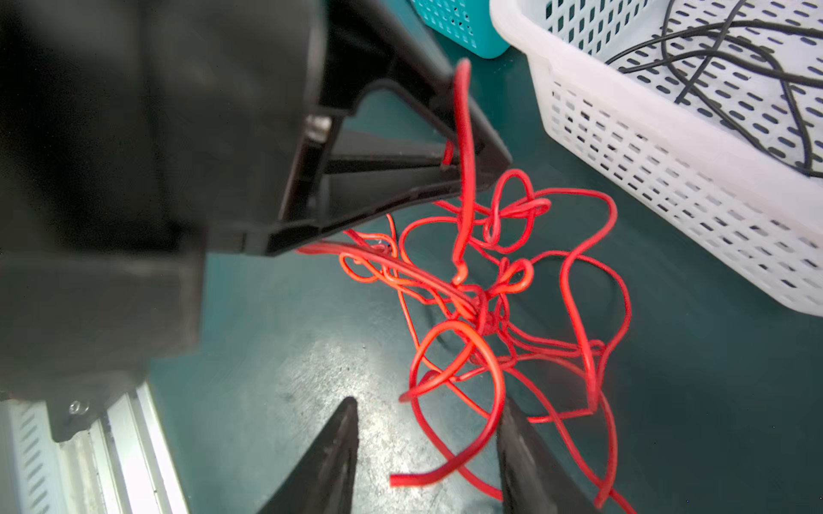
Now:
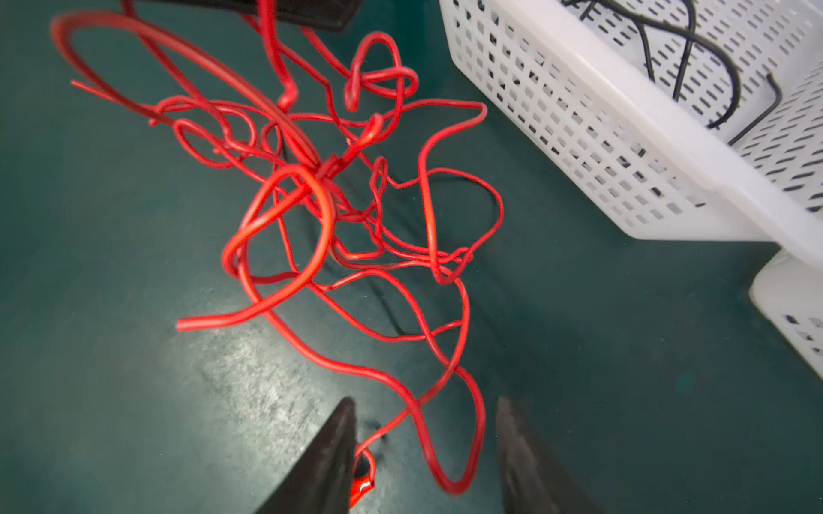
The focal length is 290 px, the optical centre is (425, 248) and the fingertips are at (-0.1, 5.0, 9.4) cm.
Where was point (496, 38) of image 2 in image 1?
[604, 125]
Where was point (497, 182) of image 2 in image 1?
[612, 255]
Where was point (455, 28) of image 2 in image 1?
[553, 111]
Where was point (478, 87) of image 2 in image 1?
[578, 156]
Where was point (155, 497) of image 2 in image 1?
out of view
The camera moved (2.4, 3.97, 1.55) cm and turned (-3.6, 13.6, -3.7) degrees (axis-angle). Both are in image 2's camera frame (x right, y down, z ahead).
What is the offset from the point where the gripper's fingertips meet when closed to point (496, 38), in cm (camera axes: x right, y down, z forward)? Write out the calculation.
In image 1: (604, 125)
Lens distortion: small
Corrected for the turn = (604, 125) rotated by (3.6, -13.6, 3.7) degrees = (530, 127)
Disparity in y = 127 − 38 = 89 px
Pixels from centre = 127 − 248 = -121 px
Depth = (focal length × move down − pixels from centre × move ahead) / disparity = (290 × 3.97 − (-121) × 1.55) / 89 = (1151.3 − (-187.55)) / 89 = 1338.85 / 89 = 15.0 cm
Right of the camera ≈ 3.7 cm
Down from the camera ≈ -10.2 cm
From the fingertips = (right, down, depth) − fingertips = (3.7, -10.2, 15.0) − (-0.1, 5.0, 9.4) = (3.8, -15.2, 5.6) cm
Between the fingers? no
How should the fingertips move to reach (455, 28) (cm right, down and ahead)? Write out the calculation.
In image 1: (553, 111)
Lens distortion: small
Corrected for the turn = (553, 111) rotated by (3.6, -13.6, 3.7) degrees = (488, 105)
Disparity in y = 105 − 28 = 77 px
Pixels from centre = 105 − 248 = -143 px
Depth = (focal length × move down − pixels from centre × move ahead) / disparity = (290 × 3.97 − (-143) × 1.55) / 77 = (1151.3 − (-221.65)) / 77 = 1372.95 / 77 = 17.8 cm
Right of the camera ≈ 1.8 cm
Down from the camera ≈ -12.7 cm
From the fingertips = (right, down, depth) − fingertips = (1.8, -12.7, 17.8) − (-0.1, 5.0, 9.4) = (1.9, -17.7, 8.4) cm
Between the fingers? no
